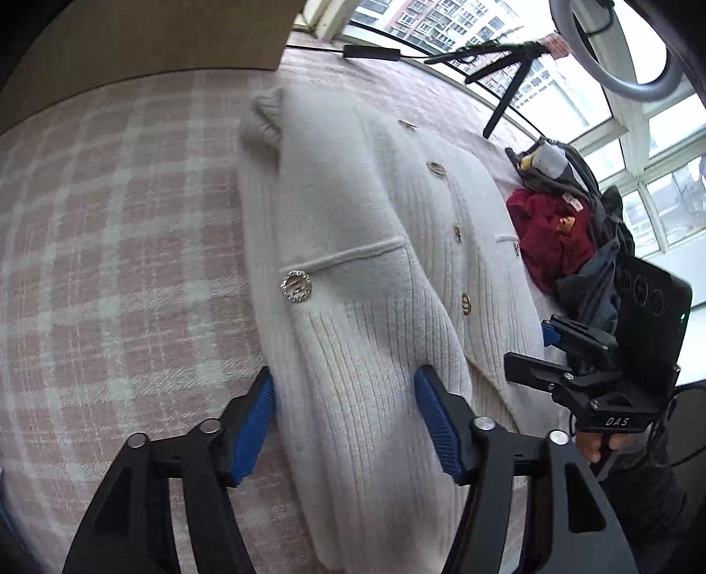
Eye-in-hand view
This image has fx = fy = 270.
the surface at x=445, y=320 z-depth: 11 centimeters
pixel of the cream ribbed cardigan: x=353, y=247
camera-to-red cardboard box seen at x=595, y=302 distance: not in view
